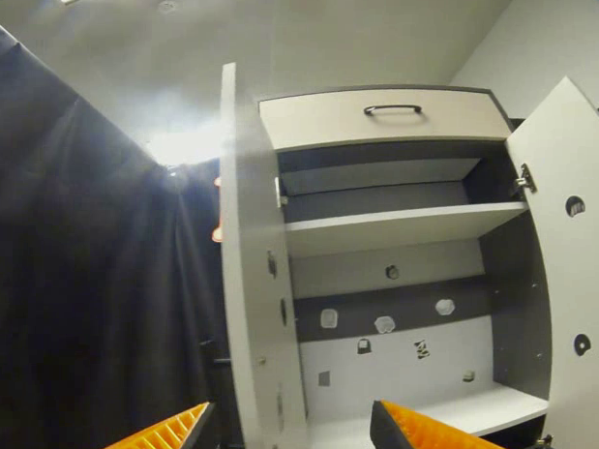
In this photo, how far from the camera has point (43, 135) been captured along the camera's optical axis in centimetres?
54.8

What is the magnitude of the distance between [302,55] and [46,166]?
1506 millimetres

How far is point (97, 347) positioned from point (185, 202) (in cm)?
70.1

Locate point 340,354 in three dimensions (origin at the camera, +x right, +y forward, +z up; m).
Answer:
(0.104, 0.700, -0.363)

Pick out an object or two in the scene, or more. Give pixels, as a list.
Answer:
- cabinet (393, 235)

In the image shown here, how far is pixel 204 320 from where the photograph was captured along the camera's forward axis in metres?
0.959

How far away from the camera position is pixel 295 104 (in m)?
0.563

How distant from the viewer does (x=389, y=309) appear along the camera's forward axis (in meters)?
0.716

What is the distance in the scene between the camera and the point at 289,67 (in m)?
1.646

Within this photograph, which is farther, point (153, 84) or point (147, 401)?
point (153, 84)

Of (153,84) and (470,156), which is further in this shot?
(153,84)

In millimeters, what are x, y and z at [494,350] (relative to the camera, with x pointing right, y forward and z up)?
(519, 632, -352)

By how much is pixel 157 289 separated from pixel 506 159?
1036mm

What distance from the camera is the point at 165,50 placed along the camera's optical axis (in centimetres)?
139.9

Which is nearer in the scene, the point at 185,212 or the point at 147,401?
the point at 147,401

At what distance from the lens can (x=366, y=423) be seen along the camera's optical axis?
57.3 cm

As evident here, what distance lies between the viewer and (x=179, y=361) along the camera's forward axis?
892 millimetres

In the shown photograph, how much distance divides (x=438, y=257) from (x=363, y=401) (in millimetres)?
460
